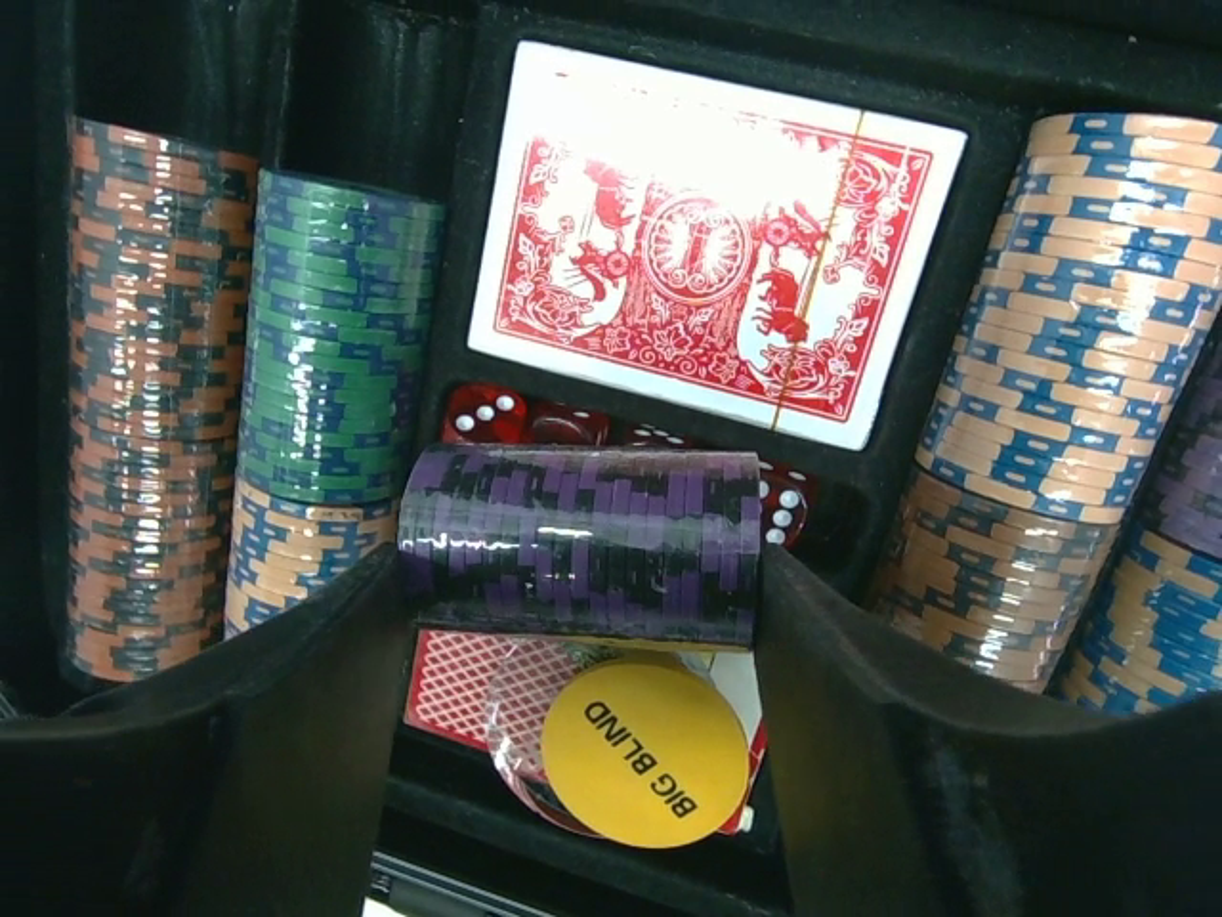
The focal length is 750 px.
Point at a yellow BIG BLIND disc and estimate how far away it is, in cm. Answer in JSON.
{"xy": [642, 740], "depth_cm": 16.9}
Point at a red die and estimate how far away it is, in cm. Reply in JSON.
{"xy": [482, 411], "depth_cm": 17.0}
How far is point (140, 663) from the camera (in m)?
0.188
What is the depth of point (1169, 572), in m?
0.141
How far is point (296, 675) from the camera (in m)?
0.086
